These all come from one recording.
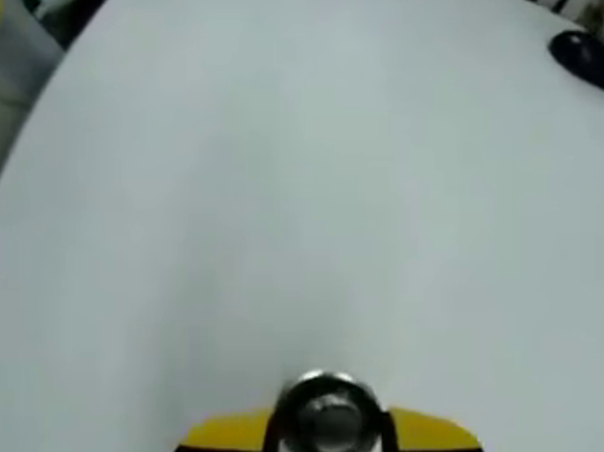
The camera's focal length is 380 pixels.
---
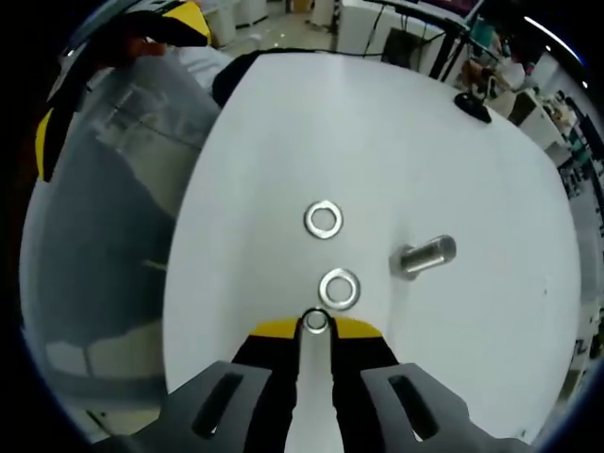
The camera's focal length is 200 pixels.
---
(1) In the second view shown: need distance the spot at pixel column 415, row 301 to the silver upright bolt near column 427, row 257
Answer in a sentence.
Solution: I get 63 mm.
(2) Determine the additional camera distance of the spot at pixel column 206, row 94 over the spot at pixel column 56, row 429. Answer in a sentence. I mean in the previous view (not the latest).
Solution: My estimate is 79 mm.
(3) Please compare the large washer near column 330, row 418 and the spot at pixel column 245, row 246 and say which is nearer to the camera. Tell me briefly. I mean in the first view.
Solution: Closer: the large washer near column 330, row 418
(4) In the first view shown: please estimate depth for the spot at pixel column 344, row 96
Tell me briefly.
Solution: Depth: 237 mm.
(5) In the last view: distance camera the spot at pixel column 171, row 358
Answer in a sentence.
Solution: It's about 135 mm away.
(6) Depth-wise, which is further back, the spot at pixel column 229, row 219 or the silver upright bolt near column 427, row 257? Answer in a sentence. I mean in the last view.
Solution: It's the spot at pixel column 229, row 219.
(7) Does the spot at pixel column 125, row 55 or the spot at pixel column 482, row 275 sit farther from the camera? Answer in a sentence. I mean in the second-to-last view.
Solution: The spot at pixel column 125, row 55 lies farther out.
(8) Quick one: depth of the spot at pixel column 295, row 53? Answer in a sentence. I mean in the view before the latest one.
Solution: I'd say 249 mm.
